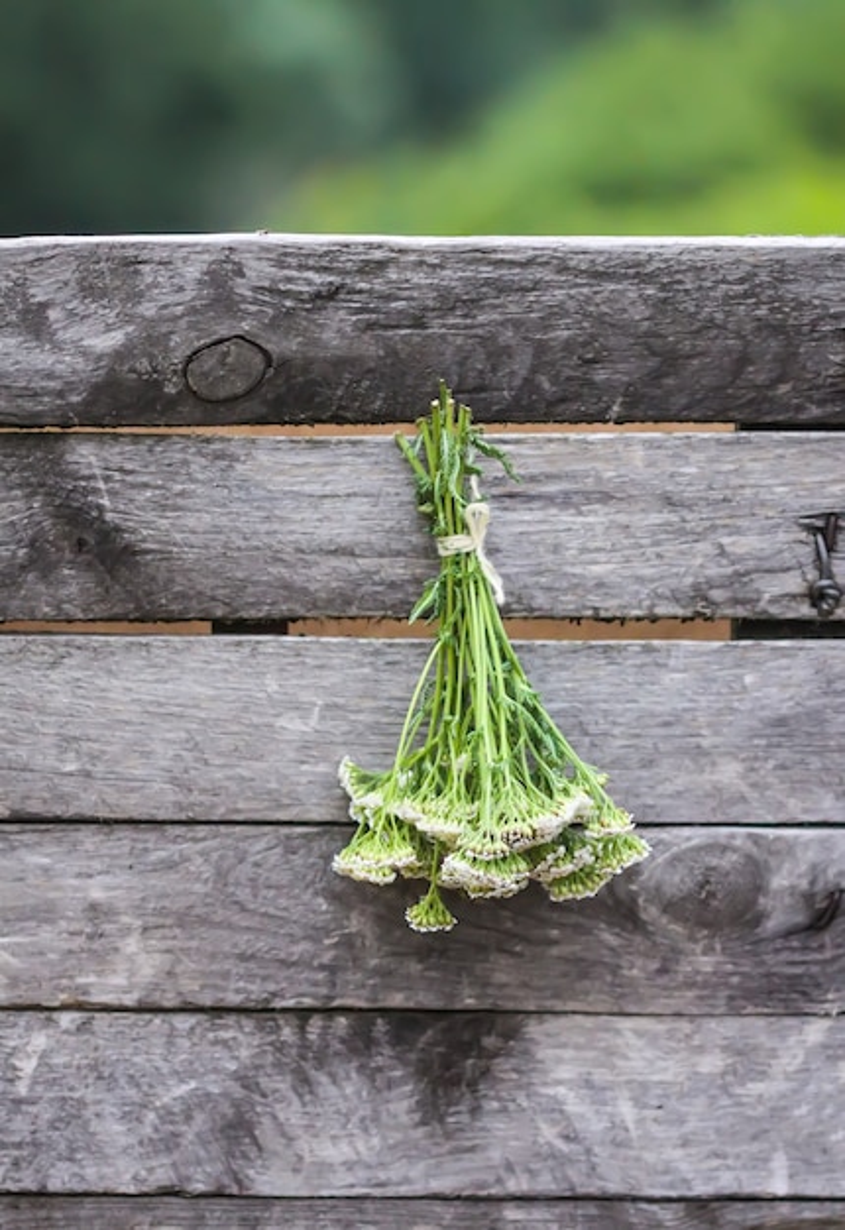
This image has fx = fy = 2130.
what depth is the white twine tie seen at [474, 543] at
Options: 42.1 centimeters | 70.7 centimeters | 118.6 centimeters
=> 118.6 centimeters
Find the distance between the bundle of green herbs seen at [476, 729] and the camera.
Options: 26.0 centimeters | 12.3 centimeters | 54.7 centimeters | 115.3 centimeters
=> 115.3 centimeters
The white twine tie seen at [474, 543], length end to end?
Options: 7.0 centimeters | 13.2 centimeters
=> 7.0 centimeters
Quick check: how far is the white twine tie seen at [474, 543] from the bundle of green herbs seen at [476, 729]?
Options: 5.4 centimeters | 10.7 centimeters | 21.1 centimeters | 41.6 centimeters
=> 10.7 centimeters
